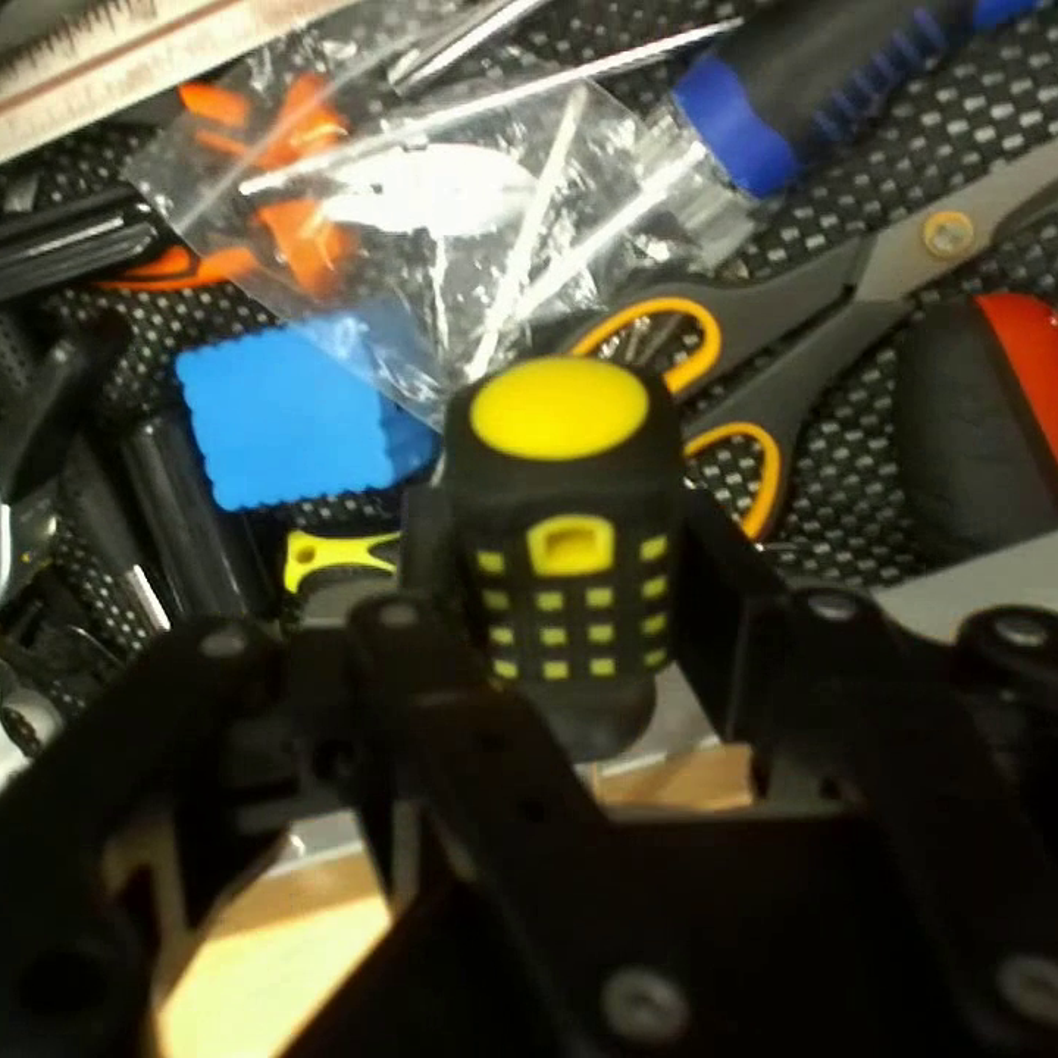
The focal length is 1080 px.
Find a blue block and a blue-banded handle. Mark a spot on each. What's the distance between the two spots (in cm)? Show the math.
Blue block: at (300, 435), depth ~ 29.1 cm
Blue-banded handle: at (783, 93), depth ~ 24.0 cm
Difference across the image ~ 13.3 cm
Depth difference = 29.1 - 24.0 = 5.1 cm
Total distance = sqrt(difference across the image**2 + depth difference**2) = sqrt(13.3**2 + 5.1**2) = 14.2 cm
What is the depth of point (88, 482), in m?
0.322
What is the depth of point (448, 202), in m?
0.277
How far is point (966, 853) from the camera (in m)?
0.078
